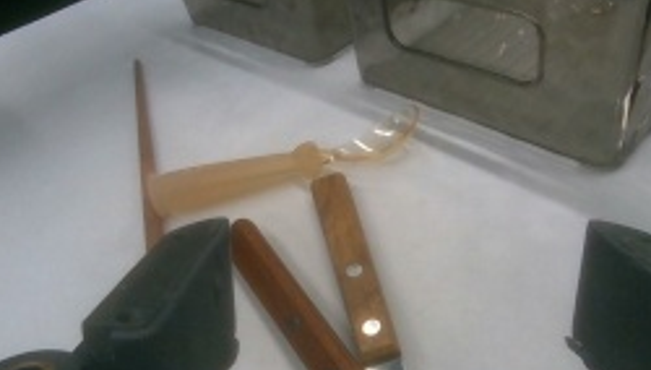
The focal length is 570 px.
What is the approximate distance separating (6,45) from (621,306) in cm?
51.1

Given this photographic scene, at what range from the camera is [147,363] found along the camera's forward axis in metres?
0.07

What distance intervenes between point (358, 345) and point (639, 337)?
0.357ft

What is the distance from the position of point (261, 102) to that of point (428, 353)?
0.627ft

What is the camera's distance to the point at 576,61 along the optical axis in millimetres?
206

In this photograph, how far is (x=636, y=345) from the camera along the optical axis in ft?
0.26

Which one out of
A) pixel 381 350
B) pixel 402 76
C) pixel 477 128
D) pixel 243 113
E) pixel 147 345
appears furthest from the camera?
pixel 243 113

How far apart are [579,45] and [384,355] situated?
0.425ft

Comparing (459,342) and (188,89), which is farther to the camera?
(188,89)

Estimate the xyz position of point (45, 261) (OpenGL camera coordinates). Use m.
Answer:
(-0.127, -0.035, -0.262)

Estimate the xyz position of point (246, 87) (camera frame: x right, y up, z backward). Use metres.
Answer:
(-0.047, 0.058, -0.347)

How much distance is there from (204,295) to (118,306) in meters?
0.01

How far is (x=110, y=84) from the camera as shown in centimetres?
38.5

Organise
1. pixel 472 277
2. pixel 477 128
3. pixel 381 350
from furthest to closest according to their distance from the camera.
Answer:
pixel 477 128 > pixel 472 277 > pixel 381 350

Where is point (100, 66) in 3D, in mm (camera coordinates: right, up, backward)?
(-157, 83, -409)

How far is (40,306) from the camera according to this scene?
0.790 ft

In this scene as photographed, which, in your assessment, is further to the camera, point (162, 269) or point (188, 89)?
point (188, 89)

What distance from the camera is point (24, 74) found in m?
0.43

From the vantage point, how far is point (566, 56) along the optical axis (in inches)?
8.18

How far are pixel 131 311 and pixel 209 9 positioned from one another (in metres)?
0.36

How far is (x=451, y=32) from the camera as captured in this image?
0.25m

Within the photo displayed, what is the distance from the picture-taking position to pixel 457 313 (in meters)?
0.19

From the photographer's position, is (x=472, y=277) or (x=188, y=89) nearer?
(x=472, y=277)
